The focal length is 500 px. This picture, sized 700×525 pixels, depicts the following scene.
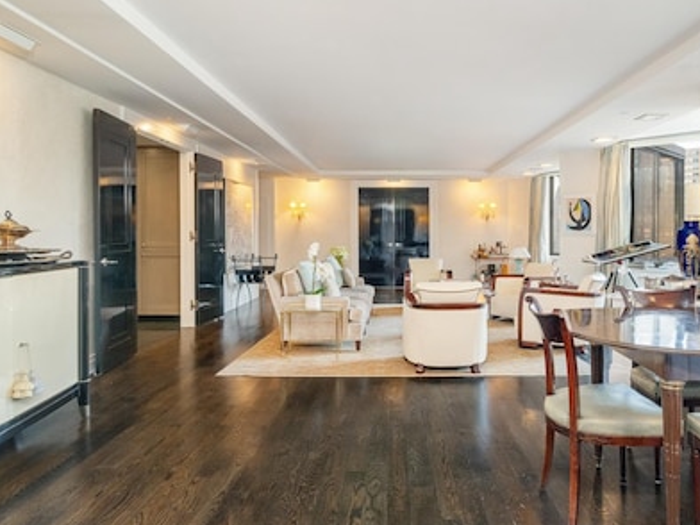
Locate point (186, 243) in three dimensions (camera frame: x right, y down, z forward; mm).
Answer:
(-2229, -279, 7212)

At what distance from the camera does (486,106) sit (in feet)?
18.7

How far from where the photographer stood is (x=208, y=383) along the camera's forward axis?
4628 millimetres

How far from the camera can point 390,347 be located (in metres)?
5.81

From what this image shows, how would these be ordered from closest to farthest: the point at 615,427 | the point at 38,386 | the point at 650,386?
the point at 615,427 → the point at 650,386 → the point at 38,386

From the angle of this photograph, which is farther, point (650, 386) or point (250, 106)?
point (250, 106)

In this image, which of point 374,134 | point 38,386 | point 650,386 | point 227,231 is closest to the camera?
point 650,386

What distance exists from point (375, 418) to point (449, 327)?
133cm

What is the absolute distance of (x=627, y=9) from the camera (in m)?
3.05

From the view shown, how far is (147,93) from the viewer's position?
192 inches

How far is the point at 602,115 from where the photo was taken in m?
5.36

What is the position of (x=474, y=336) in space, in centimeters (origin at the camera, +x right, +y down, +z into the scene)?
(117, 68, 464)

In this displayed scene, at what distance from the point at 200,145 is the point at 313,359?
13.4 feet

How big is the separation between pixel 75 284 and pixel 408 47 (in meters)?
3.05

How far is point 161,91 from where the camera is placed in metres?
4.92

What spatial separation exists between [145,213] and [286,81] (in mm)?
4027

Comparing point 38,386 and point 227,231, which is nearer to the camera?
point 38,386

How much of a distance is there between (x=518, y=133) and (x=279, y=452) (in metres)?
5.87

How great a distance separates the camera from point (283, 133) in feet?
24.4

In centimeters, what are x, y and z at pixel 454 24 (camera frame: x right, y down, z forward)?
(74, -169, 341)

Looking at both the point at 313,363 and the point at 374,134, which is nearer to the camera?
the point at 313,363

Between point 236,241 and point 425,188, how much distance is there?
5218 millimetres

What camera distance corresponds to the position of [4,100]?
12.8 ft
